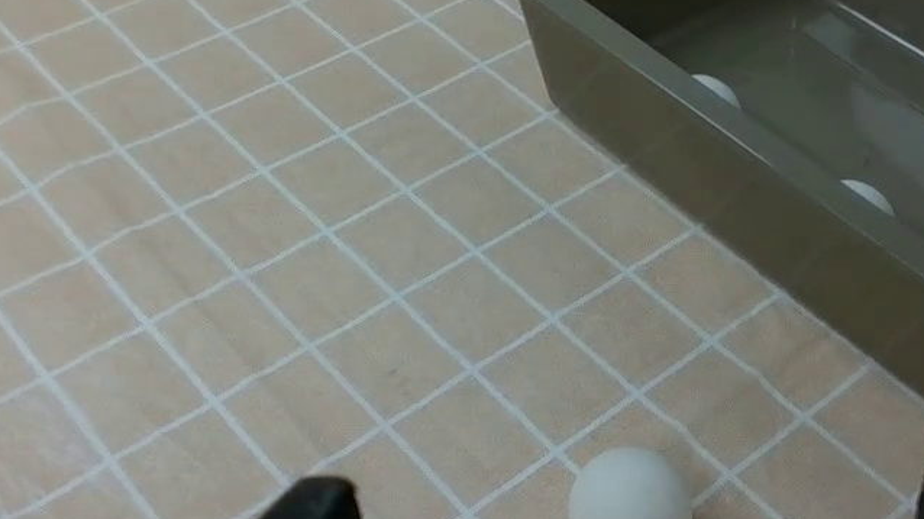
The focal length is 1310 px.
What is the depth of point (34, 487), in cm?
44.2
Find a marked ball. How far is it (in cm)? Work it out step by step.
Position in the image: (632, 509)
Edges: (567, 511), (693, 511)
Apparent size = 693 - 567 = 126 px
Physical size ≈ 4.0 cm
Distance = focal length × physical size / apparent size = 1310 × 4.0 / 126 = 41.6 cm
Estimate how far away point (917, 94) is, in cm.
61.2
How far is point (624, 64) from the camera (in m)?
0.478
